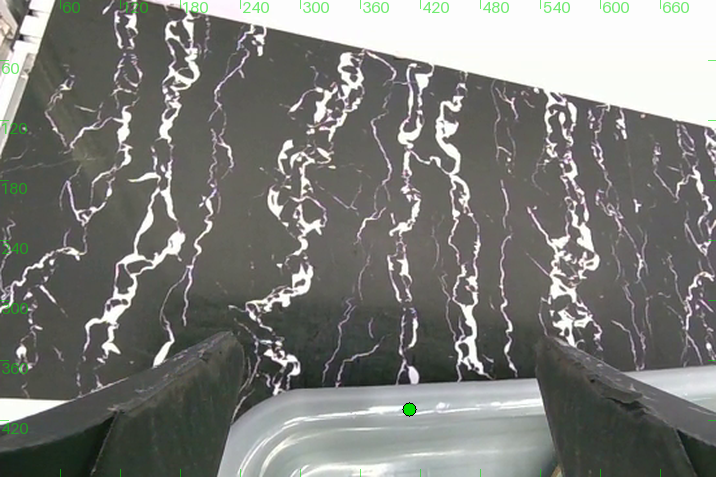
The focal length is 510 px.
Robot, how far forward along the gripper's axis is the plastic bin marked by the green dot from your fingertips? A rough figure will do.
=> 41 mm
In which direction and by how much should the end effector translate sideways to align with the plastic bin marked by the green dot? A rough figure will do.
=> 8 mm to the right
